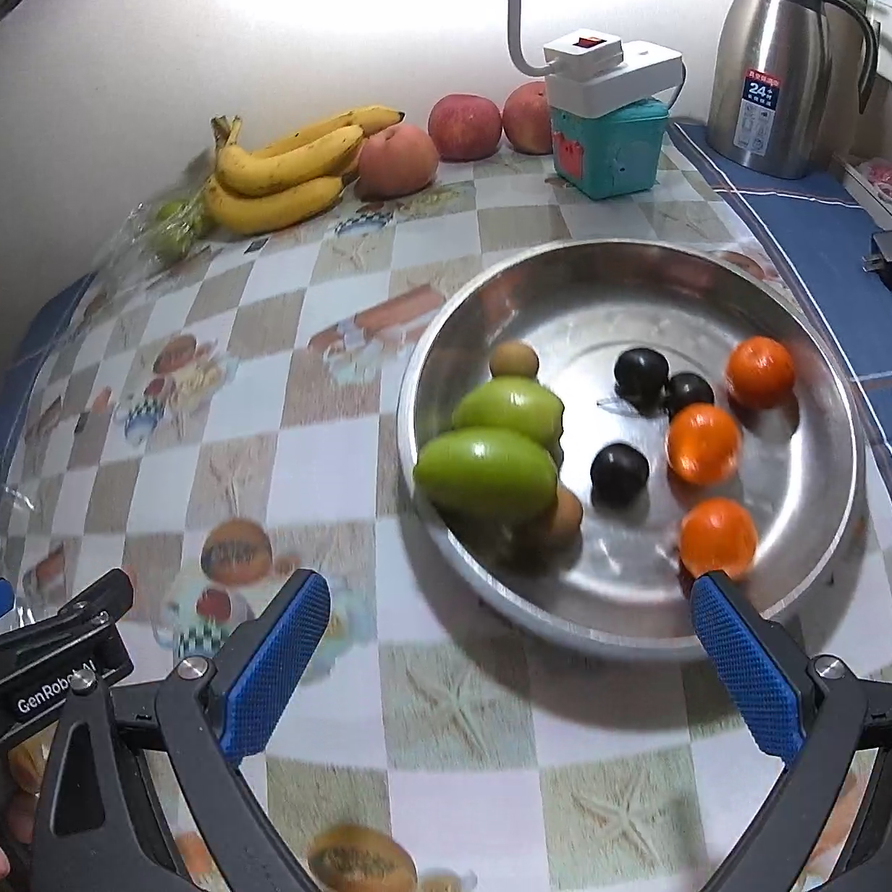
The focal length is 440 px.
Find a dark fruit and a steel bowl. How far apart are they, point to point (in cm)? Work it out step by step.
Dark fruit: at (619, 471), depth: about 19.1 cm
Steel bowl: at (583, 302), depth: about 25.8 cm
Offset in the image plane: about 10.0 cm
Depth offset = 25.8 - 19.1 = 6.7 cm
Distance = sqrt(offset in the image plane^2 + depth offset^2) = sqrt(10.0^2 + 6.7^2) = 12.0 cm
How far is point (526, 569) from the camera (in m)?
0.186
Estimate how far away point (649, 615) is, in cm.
17.0
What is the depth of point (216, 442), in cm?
24.4
